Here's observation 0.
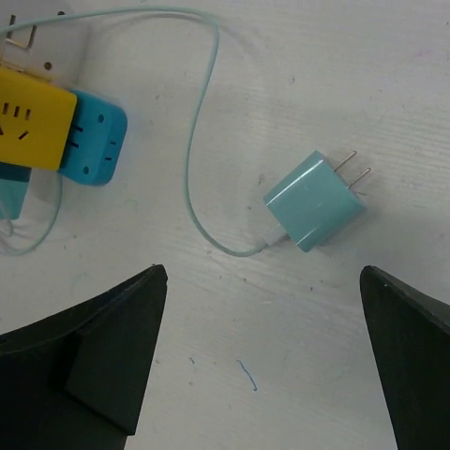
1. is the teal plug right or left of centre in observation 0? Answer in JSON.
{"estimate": "right"}
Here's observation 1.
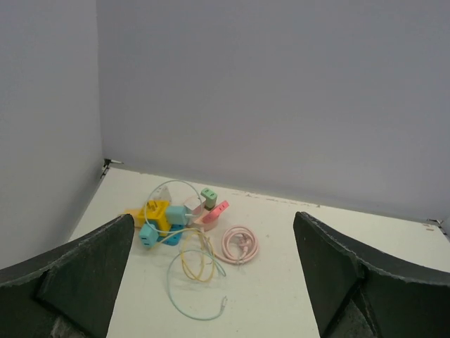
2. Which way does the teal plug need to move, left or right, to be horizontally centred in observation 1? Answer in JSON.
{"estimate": "right"}
